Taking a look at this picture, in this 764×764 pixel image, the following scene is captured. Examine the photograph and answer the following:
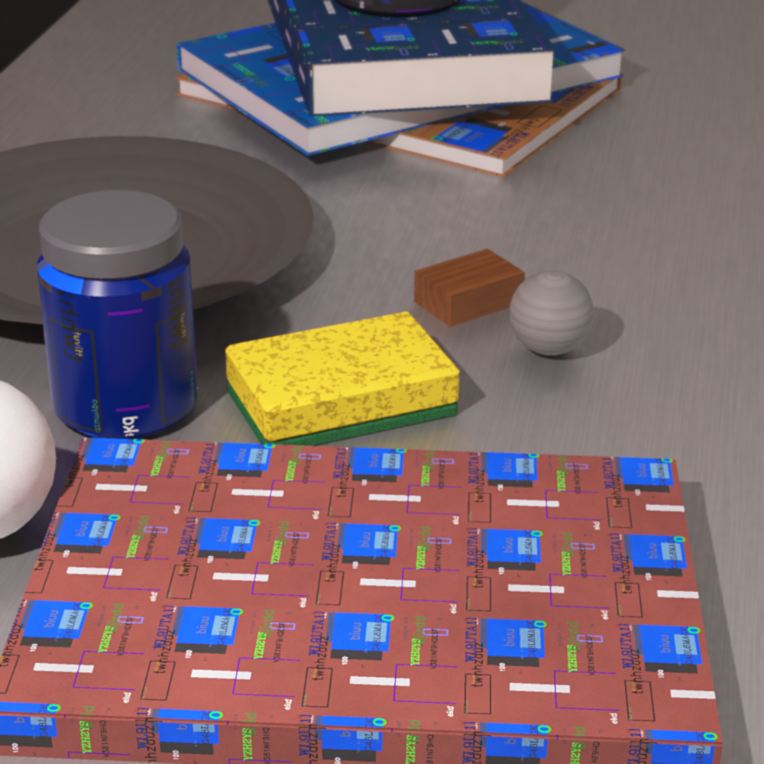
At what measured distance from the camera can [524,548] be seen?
0.659 meters

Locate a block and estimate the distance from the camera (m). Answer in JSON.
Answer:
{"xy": [467, 286], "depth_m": 0.843}

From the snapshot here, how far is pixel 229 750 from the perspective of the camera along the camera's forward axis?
1.906 feet

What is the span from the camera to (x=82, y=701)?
0.583m

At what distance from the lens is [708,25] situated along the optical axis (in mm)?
1217

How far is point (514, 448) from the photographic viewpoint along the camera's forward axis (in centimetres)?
75.3

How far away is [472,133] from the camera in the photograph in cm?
102.0

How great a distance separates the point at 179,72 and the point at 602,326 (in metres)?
0.413

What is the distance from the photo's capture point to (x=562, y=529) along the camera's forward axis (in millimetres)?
669

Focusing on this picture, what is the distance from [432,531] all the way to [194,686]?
0.123m

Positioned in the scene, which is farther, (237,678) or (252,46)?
(252,46)

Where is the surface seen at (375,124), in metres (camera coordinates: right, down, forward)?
(-0.004, -0.150, 1.009)

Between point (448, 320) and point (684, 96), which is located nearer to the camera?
point (448, 320)

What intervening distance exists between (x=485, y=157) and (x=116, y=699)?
0.499 metres

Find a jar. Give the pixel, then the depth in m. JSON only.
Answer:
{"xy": [118, 314], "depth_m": 0.717}

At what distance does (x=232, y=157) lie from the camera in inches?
37.95

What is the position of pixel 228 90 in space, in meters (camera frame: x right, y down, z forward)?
(-0.094, -0.178, 1.056)

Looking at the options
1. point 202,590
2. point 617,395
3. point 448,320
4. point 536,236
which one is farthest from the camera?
point 536,236

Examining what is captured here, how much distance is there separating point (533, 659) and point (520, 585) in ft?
0.137
